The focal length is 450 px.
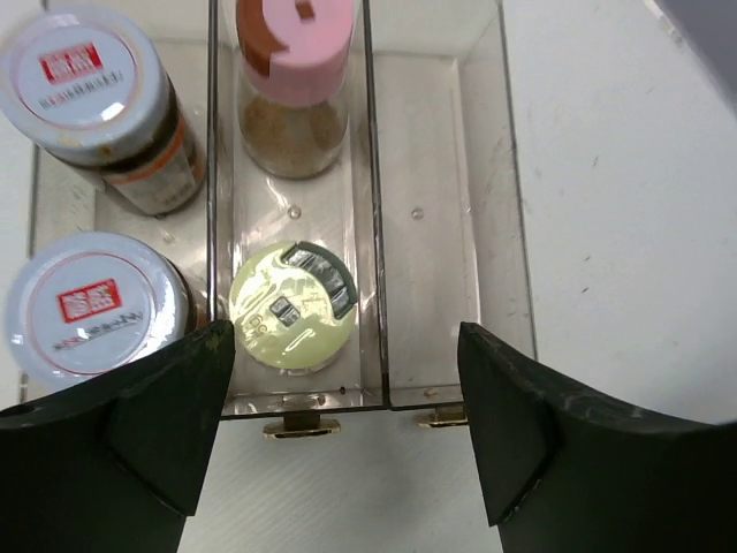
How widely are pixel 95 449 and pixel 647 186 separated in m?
0.36

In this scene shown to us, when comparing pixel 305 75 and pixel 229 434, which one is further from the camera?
pixel 229 434

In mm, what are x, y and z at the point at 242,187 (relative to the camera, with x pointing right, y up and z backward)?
(-72, 57, -276)

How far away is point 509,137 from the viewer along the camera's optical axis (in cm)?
24.4

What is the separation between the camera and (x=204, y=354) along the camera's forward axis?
0.12 meters

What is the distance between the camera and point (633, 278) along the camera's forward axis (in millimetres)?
310

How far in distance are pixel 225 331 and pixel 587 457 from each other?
10.7 centimetres

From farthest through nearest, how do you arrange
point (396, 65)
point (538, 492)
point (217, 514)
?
point (396, 65)
point (217, 514)
point (538, 492)

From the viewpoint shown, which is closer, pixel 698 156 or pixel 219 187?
pixel 219 187

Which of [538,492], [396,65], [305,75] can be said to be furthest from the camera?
[396,65]

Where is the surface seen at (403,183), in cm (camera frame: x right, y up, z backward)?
(2.8, 6.3, -29.4)

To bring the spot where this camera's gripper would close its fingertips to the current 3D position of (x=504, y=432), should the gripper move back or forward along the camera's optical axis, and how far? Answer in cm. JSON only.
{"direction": "back", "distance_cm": 5.1}

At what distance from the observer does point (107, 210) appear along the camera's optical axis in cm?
26.2

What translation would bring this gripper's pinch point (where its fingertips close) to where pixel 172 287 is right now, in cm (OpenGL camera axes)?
(-6.6, 1.4, -2.1)

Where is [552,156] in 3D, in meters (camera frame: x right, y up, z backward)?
(0.134, 0.087, -0.314)

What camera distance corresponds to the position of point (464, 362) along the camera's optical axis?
0.14 meters

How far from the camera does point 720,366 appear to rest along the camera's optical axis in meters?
0.31

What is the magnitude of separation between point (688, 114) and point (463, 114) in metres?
0.18

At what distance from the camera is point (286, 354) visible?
6.34 inches

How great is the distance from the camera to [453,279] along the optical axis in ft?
0.95

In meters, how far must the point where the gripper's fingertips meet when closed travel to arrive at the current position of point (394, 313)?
0.14

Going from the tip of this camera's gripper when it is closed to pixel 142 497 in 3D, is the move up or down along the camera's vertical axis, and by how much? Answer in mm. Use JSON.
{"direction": "down", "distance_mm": 26}

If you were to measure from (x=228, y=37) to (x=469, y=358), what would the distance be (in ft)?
0.79

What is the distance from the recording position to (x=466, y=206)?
29.8 cm

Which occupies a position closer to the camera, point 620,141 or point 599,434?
point 599,434

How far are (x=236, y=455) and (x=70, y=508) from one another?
20.2cm

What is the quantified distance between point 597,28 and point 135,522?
0.41 metres
